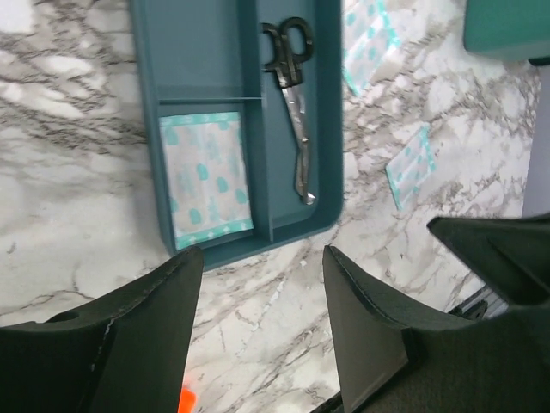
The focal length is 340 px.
Right now, the divided teal tray at (203, 51) is 15cm from the gripper tips.
Relative to the end effector, the orange-tipped marker at (187, 399) falls on the left.
